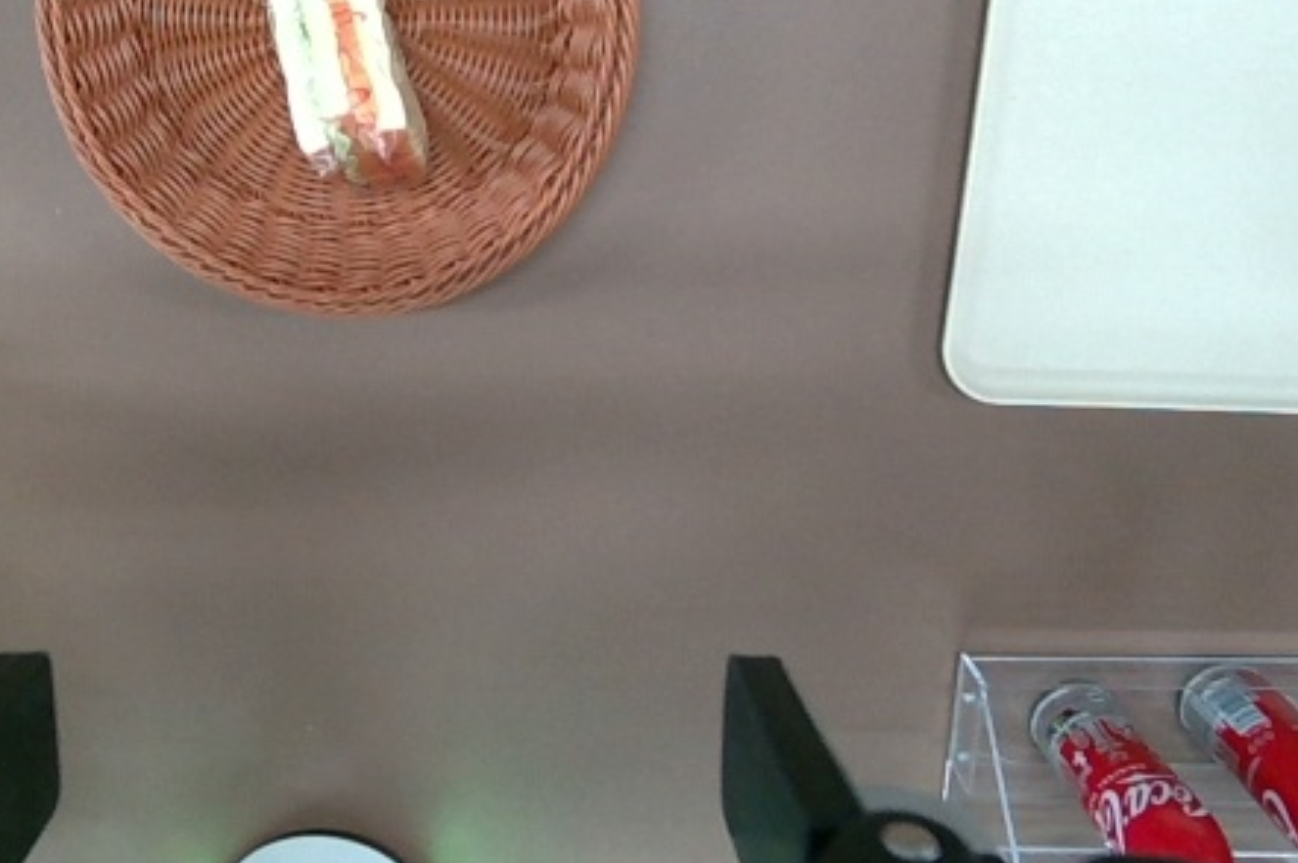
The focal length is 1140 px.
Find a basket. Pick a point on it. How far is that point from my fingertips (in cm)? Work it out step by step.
Where the fingertips would meet: at (399, 673), depth: about 16.3 cm
Basket: at (154, 121), depth: about 60.2 cm
Ahead = object depth - fingertip depth = 60.2 - 16.3 = 43.9 cm
Right of the fingertips: about -16.2 cm
Down from the fingertips: about -15.1 cm
Distance = sqrt(ahead^2 + right^2 + down^2) = sqrt(43.9^2 + (-16.2)^2 + (-15.1)^2) = 49.2 cm
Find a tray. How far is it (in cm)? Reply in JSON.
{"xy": [1211, 145], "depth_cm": 58.9}
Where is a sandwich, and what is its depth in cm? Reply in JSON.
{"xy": [345, 33], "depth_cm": 50.6}
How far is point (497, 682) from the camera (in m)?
0.704
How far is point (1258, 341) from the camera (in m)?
0.616
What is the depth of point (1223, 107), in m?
0.584
